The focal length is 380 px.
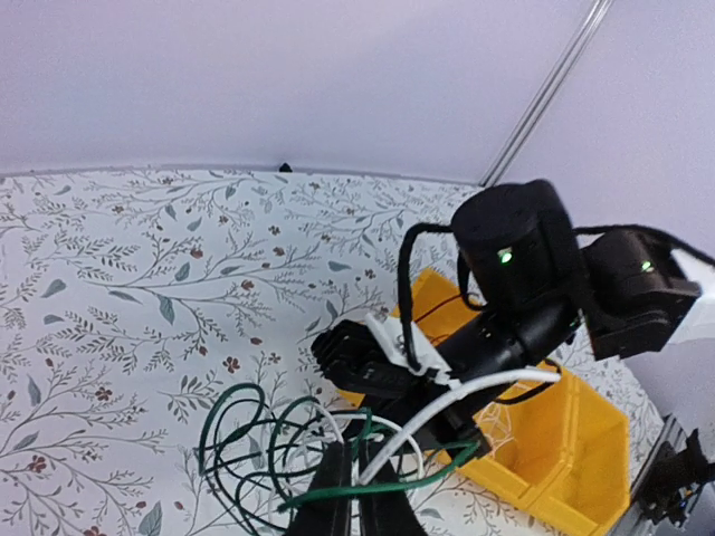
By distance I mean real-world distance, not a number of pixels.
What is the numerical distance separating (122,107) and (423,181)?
1.979 feet

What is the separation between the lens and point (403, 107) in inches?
26.20

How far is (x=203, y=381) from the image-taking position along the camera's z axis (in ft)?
1.067

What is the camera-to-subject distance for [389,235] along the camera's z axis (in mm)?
602

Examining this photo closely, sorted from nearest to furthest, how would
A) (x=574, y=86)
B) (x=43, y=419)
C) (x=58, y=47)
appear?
(x=43, y=419), (x=58, y=47), (x=574, y=86)

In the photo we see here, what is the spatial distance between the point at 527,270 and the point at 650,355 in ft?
2.315

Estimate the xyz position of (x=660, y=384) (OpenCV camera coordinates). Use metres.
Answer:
(0.653, 0.260, 0.601)

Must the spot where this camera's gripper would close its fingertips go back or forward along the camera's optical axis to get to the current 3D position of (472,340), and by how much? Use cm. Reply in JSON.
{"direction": "forward", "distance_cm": 14.7}

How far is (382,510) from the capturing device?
0.061m

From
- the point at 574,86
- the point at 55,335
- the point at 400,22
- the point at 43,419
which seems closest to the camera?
the point at 43,419

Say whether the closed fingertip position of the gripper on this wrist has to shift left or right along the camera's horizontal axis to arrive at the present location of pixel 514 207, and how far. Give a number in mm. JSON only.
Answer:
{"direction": "right", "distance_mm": 92}

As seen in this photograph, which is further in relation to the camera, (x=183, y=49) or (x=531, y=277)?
(x=183, y=49)

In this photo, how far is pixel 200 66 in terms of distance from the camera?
0.448 m

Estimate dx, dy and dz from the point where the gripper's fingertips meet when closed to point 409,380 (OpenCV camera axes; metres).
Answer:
(0.028, 0.009, 0.097)

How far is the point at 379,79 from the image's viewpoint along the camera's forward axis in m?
0.595

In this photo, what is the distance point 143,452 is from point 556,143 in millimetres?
956

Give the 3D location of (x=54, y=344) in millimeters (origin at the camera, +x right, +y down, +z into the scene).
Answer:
(-283, 77, 277)

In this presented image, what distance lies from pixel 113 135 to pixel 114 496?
46.6cm

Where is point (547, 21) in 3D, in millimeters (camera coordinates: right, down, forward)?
(407, -507, 620)

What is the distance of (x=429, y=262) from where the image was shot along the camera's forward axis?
1.938 feet

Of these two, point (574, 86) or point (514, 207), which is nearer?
point (514, 207)

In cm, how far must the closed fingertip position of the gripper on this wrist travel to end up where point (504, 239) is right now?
14.2

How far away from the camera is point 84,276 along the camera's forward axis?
33.9 centimetres

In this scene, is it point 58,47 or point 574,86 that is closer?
point 58,47

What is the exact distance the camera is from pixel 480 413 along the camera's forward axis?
41.4 centimetres

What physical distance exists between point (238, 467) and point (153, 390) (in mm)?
102

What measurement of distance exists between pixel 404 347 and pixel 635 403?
0.663m
